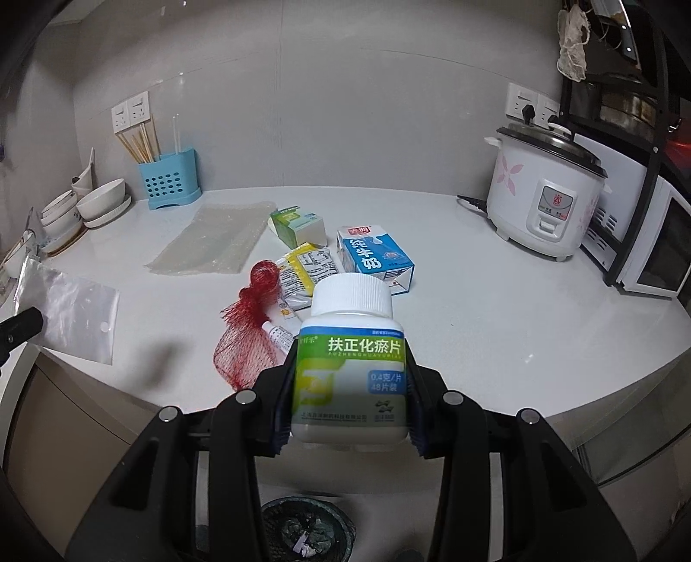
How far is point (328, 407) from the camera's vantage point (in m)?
0.078

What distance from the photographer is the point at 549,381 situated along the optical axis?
0.217 m

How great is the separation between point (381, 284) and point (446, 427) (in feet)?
0.210

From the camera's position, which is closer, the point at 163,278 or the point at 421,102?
the point at 163,278

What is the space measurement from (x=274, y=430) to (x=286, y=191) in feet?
1.940

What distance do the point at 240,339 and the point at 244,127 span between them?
1.675 feet

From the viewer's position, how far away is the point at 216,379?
218 mm

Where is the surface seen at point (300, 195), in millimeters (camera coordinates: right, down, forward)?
(-114, -191, 562)

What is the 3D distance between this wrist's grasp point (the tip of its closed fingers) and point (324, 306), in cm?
3.8

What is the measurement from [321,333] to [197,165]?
691mm

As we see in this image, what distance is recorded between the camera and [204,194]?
1.955ft

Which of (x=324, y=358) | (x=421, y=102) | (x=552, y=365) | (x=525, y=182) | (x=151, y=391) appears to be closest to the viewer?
(x=324, y=358)

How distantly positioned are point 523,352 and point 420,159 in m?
0.478

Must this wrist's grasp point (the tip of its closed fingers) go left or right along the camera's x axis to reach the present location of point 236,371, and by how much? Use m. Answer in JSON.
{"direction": "left", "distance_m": 0.111}

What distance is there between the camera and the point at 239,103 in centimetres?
47.2

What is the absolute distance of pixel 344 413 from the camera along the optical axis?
0.077 m

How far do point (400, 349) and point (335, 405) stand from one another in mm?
31

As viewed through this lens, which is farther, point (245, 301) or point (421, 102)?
point (421, 102)

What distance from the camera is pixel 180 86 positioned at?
417mm

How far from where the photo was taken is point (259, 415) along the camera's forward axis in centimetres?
6.9

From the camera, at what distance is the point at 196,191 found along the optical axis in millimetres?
569

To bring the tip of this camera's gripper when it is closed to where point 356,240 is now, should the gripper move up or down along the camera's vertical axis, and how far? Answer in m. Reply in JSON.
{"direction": "up", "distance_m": 0.090}

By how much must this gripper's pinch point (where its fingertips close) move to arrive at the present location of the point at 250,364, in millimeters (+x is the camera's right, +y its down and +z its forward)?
(-98, 42, 105)

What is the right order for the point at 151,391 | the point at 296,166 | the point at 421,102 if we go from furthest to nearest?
1. the point at 296,166
2. the point at 421,102
3. the point at 151,391

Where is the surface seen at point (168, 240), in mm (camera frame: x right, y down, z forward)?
(-351, -79, 416)

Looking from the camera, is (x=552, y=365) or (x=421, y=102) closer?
(x=552, y=365)

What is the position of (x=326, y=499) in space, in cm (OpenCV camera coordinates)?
(-9.2, 77.6, 71.3)
